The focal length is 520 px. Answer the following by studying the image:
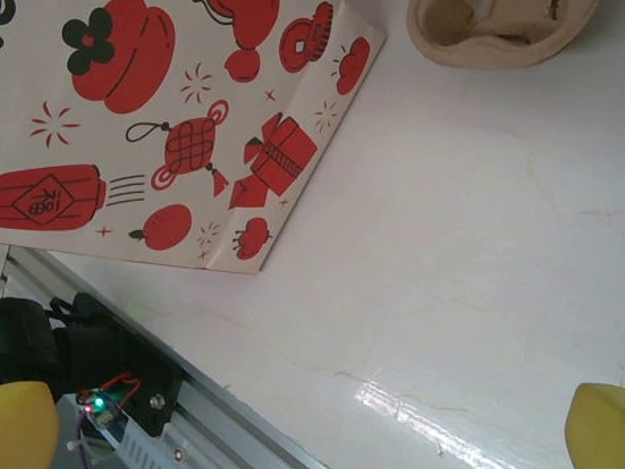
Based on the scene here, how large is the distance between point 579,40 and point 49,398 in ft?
1.05

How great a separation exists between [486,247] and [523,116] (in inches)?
3.22

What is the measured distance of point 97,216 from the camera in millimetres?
293

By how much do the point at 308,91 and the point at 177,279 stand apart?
232mm

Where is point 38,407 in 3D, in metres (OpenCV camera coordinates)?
(-0.048, 0.030, 0.090)

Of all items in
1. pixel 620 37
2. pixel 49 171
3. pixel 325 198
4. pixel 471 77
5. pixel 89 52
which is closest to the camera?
pixel 89 52

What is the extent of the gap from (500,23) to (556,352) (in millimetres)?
199

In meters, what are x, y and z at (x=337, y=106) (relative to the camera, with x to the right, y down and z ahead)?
(0.019, -0.095, 0.383)

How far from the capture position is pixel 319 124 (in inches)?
15.00

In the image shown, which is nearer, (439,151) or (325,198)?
(439,151)

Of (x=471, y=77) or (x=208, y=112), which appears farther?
(x=471, y=77)

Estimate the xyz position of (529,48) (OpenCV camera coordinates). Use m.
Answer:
(0.111, -0.096, 0.265)

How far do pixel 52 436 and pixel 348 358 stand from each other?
11.27 inches

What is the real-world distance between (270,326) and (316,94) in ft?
0.60

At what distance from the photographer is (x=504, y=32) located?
316 mm

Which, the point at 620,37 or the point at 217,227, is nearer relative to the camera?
the point at 620,37

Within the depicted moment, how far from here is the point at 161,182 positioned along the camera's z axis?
1.010ft

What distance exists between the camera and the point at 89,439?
1.803 feet

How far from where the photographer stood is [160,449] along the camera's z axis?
1.572ft

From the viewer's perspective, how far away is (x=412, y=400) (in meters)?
0.33

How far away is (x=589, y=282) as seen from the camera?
28.1 cm

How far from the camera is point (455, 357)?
1.054ft

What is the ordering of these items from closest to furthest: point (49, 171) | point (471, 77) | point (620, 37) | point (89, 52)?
point (89, 52), point (49, 171), point (620, 37), point (471, 77)
